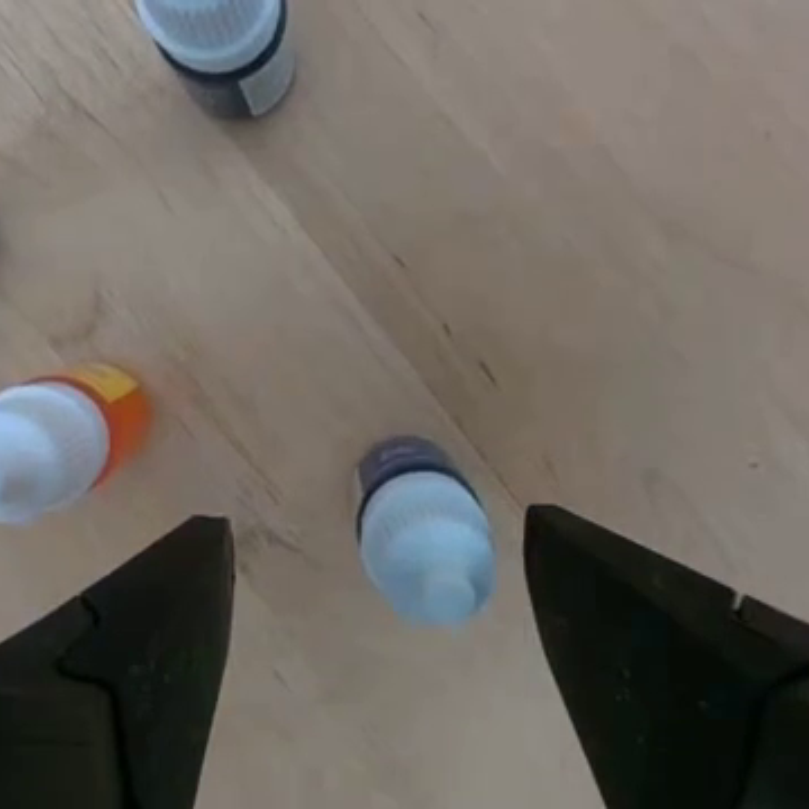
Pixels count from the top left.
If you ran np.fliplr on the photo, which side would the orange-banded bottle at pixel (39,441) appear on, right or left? right
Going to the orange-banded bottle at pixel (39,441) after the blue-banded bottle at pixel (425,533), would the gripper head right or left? left
